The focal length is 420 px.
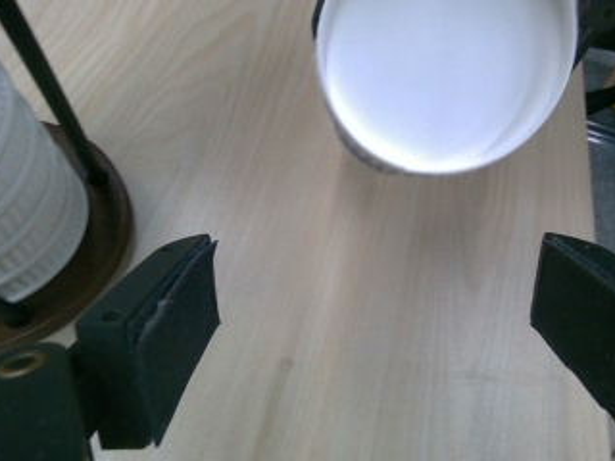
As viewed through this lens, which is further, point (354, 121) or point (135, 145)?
point (135, 145)

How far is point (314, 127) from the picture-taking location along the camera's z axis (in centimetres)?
24.0

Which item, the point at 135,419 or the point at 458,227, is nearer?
the point at 135,419

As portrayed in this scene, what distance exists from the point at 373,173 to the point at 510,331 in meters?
0.107

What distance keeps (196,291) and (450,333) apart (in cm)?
14.2

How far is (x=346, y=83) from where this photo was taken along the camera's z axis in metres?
0.101

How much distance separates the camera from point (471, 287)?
0.205 meters

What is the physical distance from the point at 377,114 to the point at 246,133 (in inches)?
5.60

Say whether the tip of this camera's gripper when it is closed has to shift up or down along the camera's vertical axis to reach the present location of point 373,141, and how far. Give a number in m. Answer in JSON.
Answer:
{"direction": "up", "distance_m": 0.029}

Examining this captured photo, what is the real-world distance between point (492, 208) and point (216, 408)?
176 millimetres

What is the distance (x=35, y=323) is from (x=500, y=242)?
0.216 meters

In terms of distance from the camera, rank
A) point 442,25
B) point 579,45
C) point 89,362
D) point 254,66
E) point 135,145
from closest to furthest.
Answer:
point 89,362
point 442,25
point 579,45
point 135,145
point 254,66

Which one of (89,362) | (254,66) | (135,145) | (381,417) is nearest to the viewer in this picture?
(89,362)

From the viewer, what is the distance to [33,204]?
0.472 feet

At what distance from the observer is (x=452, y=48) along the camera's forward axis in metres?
0.098

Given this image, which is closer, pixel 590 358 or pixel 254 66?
pixel 590 358

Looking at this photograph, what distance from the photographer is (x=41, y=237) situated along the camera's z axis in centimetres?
15.3

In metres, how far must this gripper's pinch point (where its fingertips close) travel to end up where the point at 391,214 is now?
0.112

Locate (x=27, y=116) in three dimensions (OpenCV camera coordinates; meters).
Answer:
(-0.090, -0.037, 0.140)

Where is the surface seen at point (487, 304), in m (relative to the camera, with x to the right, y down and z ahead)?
(0.089, 0.037, 0.201)

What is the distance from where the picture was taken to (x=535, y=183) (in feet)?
0.801

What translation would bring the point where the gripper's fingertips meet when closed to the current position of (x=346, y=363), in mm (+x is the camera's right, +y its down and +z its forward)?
(0, 50, 67)

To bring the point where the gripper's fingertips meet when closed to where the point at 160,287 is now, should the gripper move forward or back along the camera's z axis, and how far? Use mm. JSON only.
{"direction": "back", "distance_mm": 37}

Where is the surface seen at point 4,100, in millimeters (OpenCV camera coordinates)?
(-87, -37, 126)

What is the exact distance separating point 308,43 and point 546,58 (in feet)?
0.675

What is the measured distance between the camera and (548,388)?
185 mm

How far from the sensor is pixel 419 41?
9.9cm
